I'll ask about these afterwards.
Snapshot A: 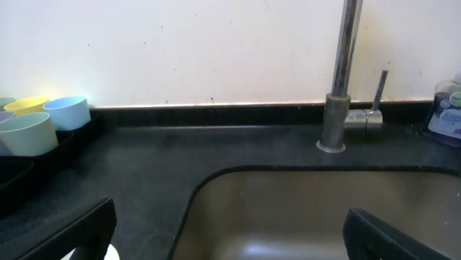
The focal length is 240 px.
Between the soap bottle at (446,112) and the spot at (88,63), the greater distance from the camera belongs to the spot at (88,63).
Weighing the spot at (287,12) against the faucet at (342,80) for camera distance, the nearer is the faucet at (342,80).
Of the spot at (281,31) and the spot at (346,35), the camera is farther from the spot at (281,31).
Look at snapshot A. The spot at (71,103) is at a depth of 49.2 centimeters.
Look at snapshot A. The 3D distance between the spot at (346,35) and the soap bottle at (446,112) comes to 23.4 centimeters.
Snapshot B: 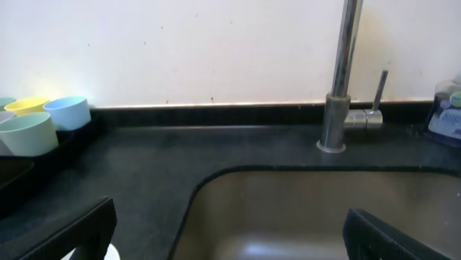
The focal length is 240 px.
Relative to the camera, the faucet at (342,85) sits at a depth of 36.2 centimeters.
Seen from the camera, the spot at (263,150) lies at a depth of 42.3 centimeters.
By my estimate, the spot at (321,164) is 37.6 centimeters from the camera.
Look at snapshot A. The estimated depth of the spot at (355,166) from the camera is 36.7 centimeters.
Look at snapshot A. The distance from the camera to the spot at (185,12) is 43.1 centimeters.
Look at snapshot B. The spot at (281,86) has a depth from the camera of 47.9 centimeters.
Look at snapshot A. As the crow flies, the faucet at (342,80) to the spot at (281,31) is 15.0 centimeters.
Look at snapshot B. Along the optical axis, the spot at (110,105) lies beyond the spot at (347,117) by 15.7 centimeters.
